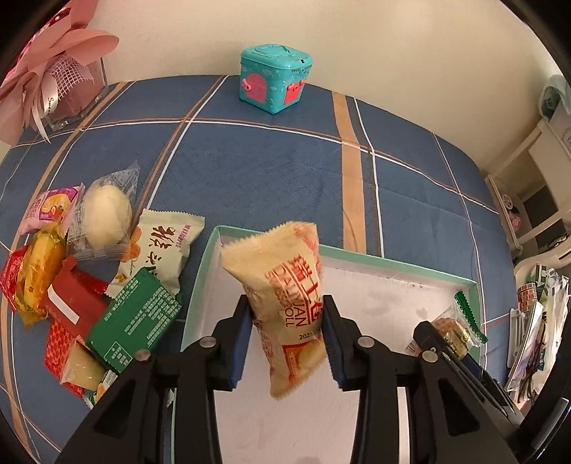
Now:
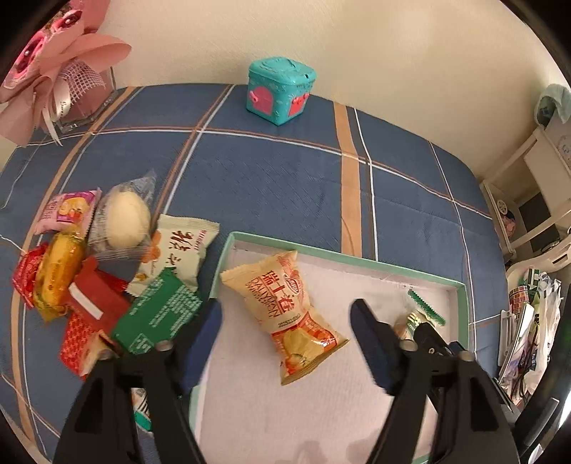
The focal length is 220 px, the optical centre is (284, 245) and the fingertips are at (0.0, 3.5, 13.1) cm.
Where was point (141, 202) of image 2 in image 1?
[121, 196]
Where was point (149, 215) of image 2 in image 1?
[130, 210]
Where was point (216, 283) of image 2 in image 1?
[198, 284]
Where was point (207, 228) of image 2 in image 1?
[191, 222]
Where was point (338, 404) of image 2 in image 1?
[338, 416]
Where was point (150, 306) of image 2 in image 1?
[124, 311]
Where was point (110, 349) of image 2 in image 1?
[90, 356]
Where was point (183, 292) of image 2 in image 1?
[160, 295]
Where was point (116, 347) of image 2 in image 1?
[94, 355]
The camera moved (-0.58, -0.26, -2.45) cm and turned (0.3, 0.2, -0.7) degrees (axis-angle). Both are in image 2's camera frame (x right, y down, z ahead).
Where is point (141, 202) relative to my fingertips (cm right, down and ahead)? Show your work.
In image 1: (121, 196)
Lens distortion: too large to triangulate
Depth ~ 16.7 cm
Right of the camera ~ -13.0 cm
Down from the camera ~ -3.9 cm
From the fingertips = (right, down, depth) - fingertips = (-13.0, -3.9, 16.7) - (0.0, 3.5, 13.1) = (-13.0, -7.4, 3.6) cm
If I closed now, would that point be between the fingertips? no
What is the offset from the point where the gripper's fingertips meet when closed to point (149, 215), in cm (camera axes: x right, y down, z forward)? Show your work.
In image 1: (130, 210)
Lens distortion: too large to triangulate
Depth ~ 17.6 cm
Right of the camera ~ -12.6 cm
Down from the camera ~ -2.8 cm
From the fingertips = (right, down, depth) - fingertips = (-12.6, -2.8, 17.6) - (0.0, 3.5, 13.1) = (-12.6, -6.3, 4.5) cm
If I closed now, would that point be between the fingertips? no
